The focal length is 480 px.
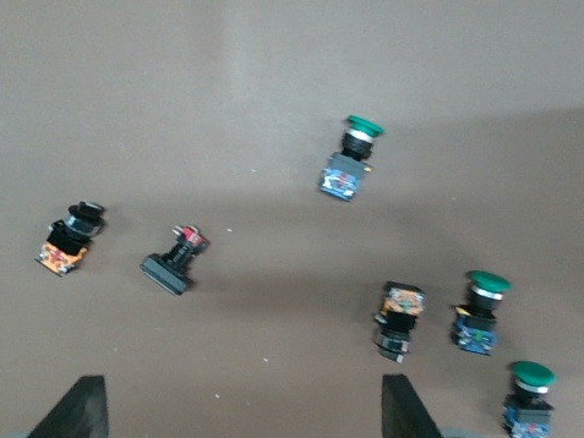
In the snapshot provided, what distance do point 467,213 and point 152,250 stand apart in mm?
326

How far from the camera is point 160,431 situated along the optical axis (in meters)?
0.517

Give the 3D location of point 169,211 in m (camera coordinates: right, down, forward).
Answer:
(-0.126, -0.008, 0.485)

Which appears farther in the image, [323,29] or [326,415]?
[326,415]

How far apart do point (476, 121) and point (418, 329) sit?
8.70 inches

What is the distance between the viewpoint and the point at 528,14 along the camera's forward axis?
46.2 centimetres

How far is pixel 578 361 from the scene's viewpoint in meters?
0.509

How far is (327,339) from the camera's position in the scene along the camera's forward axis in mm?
504

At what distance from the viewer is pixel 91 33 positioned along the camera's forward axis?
1.513 ft

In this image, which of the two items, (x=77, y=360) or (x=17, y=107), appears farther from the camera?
(x=77, y=360)

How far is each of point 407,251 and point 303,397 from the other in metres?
0.192

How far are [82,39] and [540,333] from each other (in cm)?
55.9

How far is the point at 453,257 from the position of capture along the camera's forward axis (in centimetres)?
49.3

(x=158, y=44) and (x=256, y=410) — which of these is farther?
(x=256, y=410)

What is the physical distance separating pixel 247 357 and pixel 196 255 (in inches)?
4.91

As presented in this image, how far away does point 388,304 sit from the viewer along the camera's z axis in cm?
47.9

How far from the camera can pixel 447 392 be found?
51.3 centimetres

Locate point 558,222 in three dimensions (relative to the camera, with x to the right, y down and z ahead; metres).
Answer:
(0.271, 0.003, 0.489)

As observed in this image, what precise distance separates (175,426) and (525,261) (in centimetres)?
41.3

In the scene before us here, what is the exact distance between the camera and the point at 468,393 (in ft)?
1.683

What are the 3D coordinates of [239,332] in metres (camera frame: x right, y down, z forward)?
(-0.056, 0.120, 0.502)
